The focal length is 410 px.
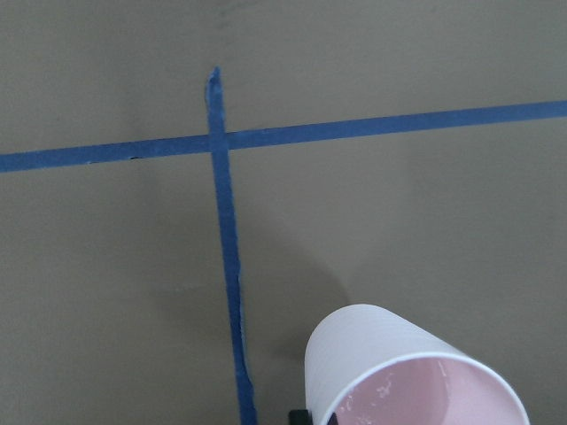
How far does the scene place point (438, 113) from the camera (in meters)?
0.247

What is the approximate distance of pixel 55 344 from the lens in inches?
9.10

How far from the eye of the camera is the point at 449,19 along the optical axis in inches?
9.63

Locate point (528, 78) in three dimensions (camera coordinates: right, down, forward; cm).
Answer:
(14.9, -8.4, 25.1)

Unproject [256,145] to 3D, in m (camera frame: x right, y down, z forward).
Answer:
(-0.016, -0.040, 0.237)

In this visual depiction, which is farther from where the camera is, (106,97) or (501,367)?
(501,367)

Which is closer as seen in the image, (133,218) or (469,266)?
(133,218)

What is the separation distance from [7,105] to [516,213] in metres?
0.301

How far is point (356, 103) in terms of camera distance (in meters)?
0.242

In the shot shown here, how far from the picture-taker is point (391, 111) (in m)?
0.244

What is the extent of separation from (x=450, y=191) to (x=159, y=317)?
187mm

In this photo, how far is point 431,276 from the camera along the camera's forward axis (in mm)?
250

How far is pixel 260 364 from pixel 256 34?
190 millimetres

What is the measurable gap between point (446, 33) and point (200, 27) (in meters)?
0.144

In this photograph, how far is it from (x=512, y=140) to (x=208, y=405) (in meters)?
0.242

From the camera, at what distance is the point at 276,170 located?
0.239 meters

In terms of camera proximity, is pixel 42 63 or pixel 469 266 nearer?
pixel 42 63

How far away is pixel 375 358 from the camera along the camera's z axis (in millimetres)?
164

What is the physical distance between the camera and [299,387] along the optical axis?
0.245 metres

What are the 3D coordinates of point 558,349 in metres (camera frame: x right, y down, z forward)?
(0.174, 0.085, 0.260)

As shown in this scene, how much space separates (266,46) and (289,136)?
53 millimetres
